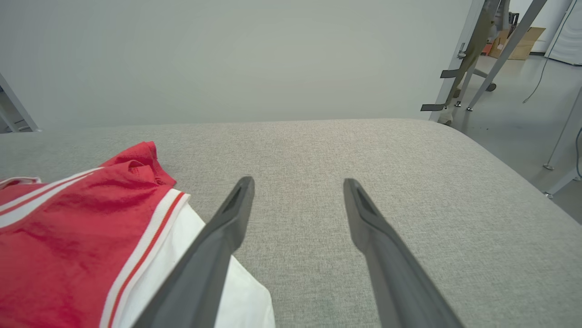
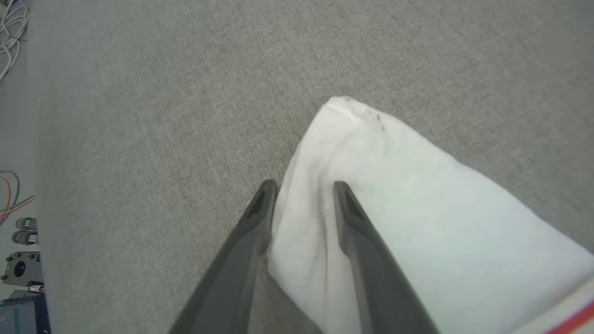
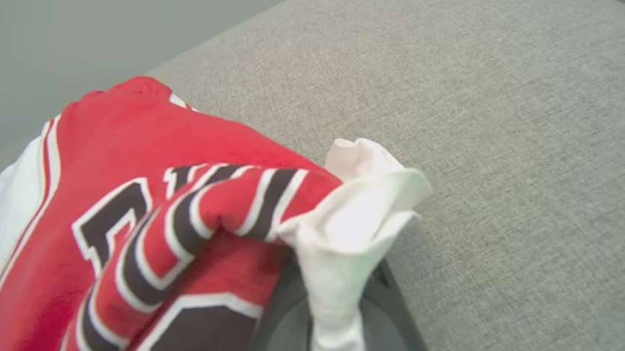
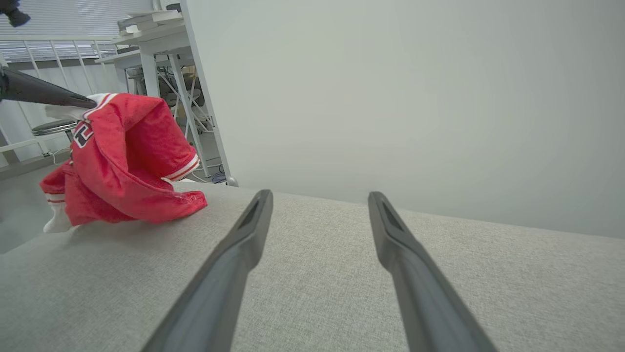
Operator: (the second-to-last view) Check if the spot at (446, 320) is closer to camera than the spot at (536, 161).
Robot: Yes.
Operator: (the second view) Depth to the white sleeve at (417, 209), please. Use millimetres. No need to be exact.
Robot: 96
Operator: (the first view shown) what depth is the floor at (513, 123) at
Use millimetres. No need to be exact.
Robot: 1332
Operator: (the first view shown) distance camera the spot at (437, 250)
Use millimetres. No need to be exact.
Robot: 184
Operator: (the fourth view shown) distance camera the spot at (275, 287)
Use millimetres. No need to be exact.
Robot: 243
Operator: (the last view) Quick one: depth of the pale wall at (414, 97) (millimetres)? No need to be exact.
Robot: 491
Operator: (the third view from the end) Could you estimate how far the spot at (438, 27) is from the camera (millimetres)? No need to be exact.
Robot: 118
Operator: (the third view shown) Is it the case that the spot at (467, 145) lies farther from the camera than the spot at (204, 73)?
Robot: No.
